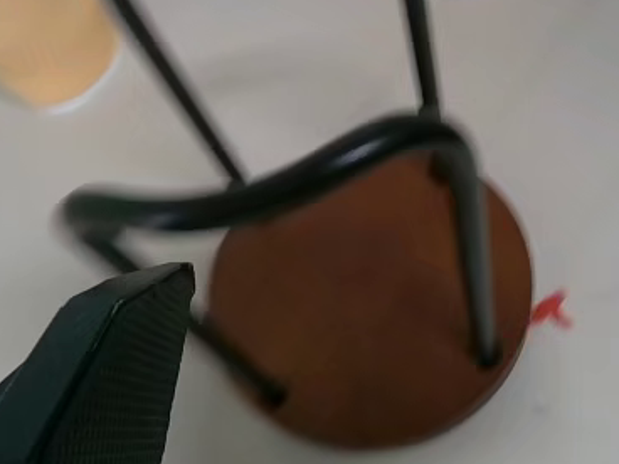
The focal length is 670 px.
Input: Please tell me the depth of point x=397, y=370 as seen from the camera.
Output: approximately 20.6 centimetres
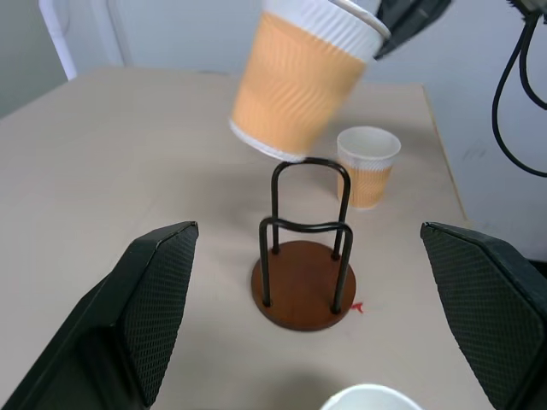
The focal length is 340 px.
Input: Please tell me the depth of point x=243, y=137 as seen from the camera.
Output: approximately 23.6 centimetres
